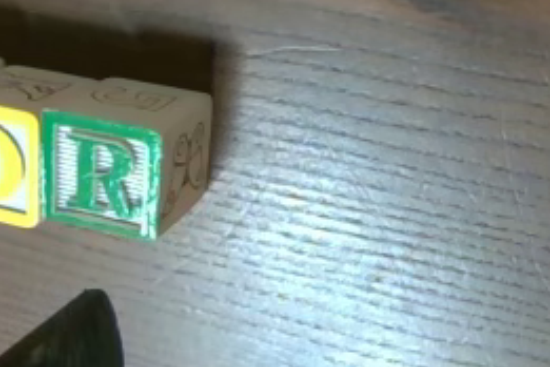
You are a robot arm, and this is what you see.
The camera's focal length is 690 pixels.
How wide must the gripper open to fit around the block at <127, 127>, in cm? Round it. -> 4
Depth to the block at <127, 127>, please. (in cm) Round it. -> 15
